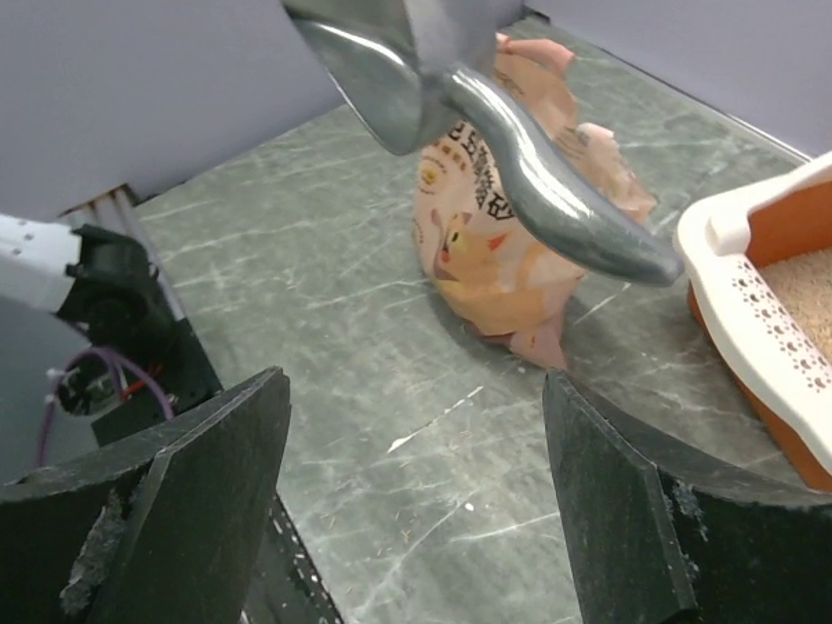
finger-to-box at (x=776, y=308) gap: 39.2 cm
